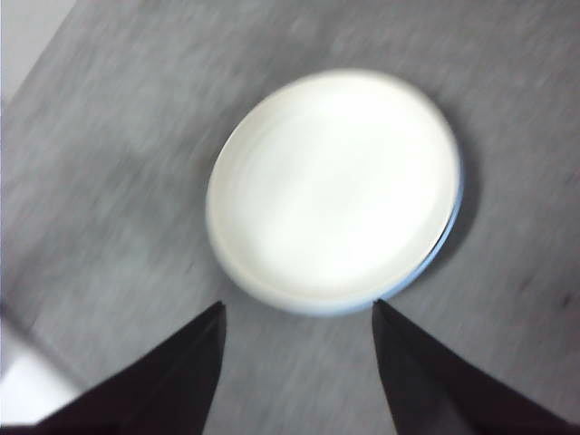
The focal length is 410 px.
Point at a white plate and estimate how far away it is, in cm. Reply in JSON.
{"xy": [333, 188], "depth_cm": 34.4}
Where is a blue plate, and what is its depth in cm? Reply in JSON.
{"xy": [453, 217], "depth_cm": 27.4}
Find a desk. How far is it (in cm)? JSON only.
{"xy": [119, 181], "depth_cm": 46.8}
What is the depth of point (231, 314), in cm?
35.4
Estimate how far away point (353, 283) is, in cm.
30.5
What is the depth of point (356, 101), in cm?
35.4
